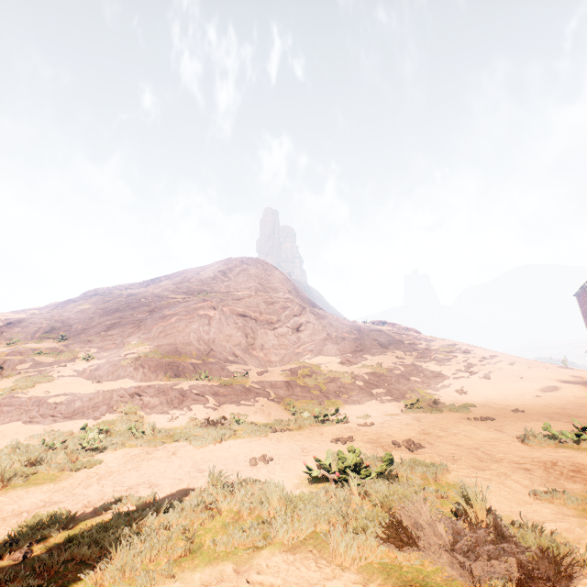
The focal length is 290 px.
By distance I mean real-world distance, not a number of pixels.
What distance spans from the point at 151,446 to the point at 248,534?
6.21m

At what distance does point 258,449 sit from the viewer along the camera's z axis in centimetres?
723

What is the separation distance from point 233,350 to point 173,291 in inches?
750

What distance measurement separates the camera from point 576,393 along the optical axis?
1370 cm

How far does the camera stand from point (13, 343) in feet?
75.7

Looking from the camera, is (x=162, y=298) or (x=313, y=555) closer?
(x=313, y=555)

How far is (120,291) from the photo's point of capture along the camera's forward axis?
132 ft

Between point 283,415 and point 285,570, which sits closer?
point 285,570

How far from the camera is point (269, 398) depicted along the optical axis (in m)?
14.4

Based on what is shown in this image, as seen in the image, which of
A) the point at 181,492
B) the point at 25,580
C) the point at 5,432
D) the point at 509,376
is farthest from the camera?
the point at 509,376

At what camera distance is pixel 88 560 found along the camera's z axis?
2.79 meters

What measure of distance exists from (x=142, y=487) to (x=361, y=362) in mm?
18002

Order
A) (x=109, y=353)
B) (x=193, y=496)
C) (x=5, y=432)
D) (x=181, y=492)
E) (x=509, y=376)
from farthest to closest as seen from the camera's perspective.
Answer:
(x=109, y=353) → (x=509, y=376) → (x=5, y=432) → (x=181, y=492) → (x=193, y=496)

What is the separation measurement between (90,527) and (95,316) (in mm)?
30932

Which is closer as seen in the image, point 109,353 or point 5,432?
point 5,432

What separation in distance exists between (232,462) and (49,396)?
11.3 meters

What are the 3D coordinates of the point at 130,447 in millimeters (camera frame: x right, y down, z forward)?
(-4568, 4310, 8234)

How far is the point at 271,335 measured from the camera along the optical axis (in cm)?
2489

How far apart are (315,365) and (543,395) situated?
1168cm

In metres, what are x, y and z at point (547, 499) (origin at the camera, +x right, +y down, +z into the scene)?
(3.22, 2.62, 3.73)

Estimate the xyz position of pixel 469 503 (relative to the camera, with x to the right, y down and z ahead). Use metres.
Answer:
(1.93, 2.32, 3.23)

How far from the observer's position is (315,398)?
588 inches

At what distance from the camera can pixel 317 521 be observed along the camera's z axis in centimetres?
315
